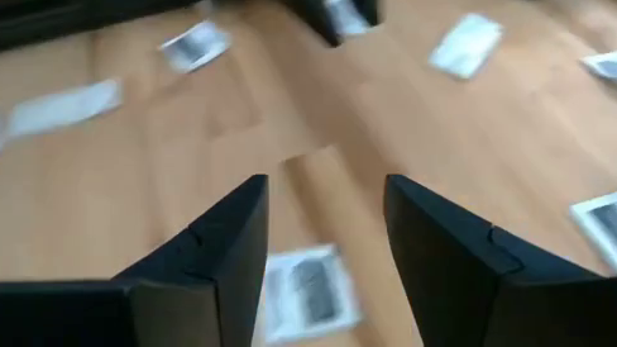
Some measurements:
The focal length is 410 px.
<question>Tell me the horizontal and vertical moves to align the end effector with the printed packet at [310, 291]. Report lengths in centimetres. Return JSON. Use signs: + is left and up.</question>
<answer>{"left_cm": 0, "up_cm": -13}</answer>
<question>how far ahead of the gripper tips is the printed packet at [310, 291] along its axis
Report lengths in centimetres. Return JSON.</question>
<answer>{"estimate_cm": 10}</answer>
